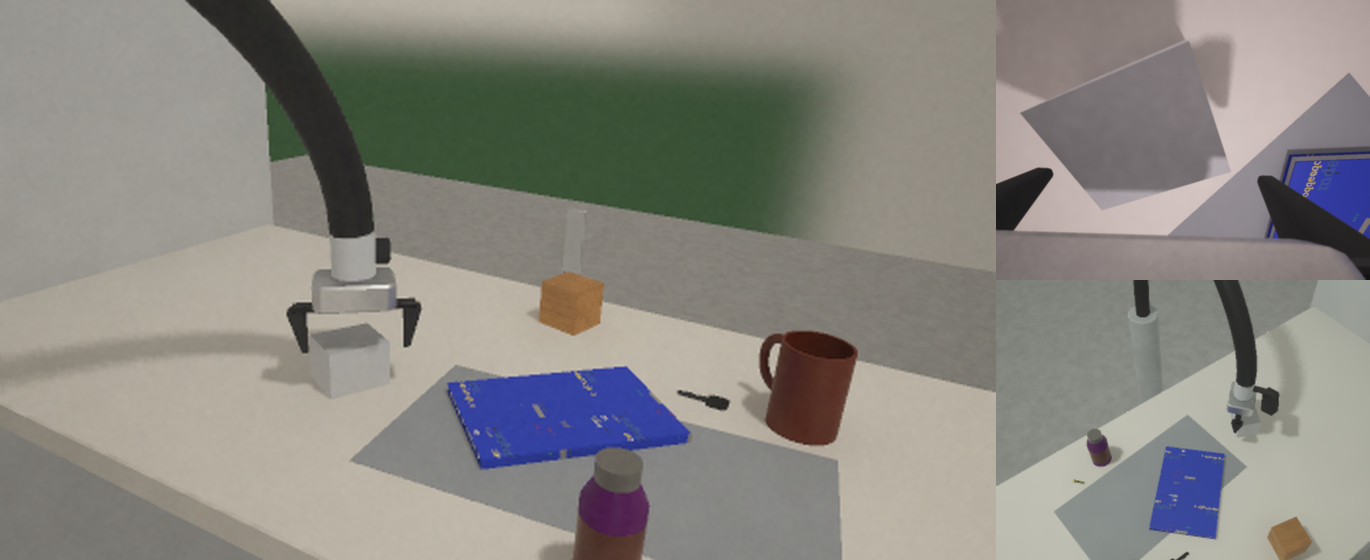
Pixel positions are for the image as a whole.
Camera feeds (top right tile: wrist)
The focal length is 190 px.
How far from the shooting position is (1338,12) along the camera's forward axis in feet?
0.307

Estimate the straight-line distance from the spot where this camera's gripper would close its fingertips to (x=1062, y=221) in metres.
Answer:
0.133

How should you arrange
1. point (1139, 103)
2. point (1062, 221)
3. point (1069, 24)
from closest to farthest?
point (1139, 103)
point (1069, 24)
point (1062, 221)

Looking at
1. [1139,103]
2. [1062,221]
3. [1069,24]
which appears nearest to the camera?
[1139,103]

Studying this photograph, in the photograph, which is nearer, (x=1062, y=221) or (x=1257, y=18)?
(x=1257, y=18)

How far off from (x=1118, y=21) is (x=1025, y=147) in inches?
4.10

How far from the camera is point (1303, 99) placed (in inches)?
4.50

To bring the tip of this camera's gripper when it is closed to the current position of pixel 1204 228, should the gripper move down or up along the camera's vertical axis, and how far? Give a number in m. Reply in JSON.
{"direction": "down", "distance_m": 0.064}

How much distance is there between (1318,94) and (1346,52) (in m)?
0.024

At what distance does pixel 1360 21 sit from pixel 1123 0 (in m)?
0.119

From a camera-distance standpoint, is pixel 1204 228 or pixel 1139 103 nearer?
pixel 1139 103

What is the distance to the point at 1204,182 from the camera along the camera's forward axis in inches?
5.69

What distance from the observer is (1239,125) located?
0.122 m

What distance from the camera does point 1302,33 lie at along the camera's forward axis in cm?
9.8

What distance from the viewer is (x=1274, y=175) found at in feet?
0.465

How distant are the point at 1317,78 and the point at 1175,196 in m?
0.124

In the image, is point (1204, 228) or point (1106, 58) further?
point (1204, 228)

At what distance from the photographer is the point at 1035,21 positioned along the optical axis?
0.307 ft

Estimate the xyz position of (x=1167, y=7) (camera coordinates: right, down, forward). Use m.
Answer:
(-0.008, -0.064, 0.092)

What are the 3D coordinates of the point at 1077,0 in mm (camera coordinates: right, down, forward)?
(-50, -66, 90)

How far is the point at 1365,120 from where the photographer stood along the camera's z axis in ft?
0.398

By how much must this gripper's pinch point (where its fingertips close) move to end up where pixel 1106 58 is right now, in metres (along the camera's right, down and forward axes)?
(-0.029, -0.060, 0.017)

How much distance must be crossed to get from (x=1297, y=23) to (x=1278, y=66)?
21 mm

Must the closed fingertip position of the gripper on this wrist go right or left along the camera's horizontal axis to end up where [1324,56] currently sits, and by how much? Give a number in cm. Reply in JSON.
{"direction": "right", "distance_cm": 8.9}

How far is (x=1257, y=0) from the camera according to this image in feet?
0.298

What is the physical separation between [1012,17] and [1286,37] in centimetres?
13.8

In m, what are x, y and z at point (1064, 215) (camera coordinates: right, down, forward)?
(-0.100, 0.064, 0.160)
